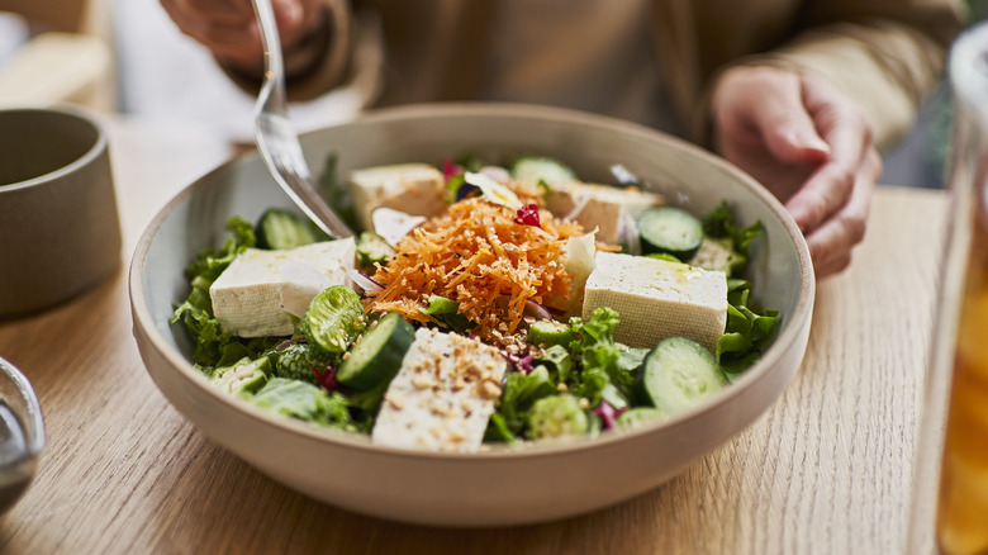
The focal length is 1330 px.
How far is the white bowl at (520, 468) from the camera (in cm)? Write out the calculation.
Endpoints: (129, 306), (813, 306)
Physical span: about 19.0 cm
Apparent span = 813 - 129 = 684 px
Depth = focal length * physical span / apparent span = 1330 * 19.0 / 684 = 36.9 cm
